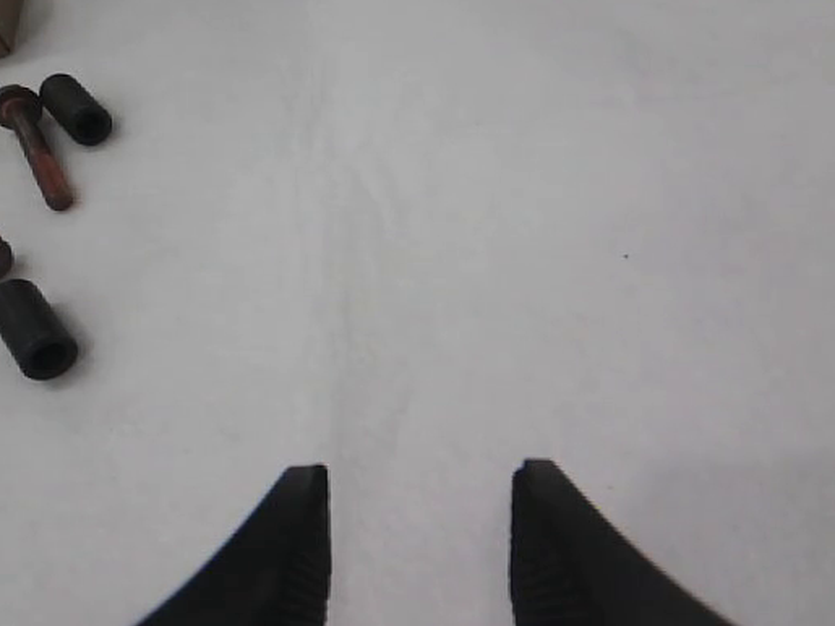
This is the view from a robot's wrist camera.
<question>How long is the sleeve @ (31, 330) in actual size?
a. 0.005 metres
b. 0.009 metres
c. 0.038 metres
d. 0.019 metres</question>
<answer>c</answer>
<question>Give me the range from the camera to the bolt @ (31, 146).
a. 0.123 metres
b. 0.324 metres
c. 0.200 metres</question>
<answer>b</answer>
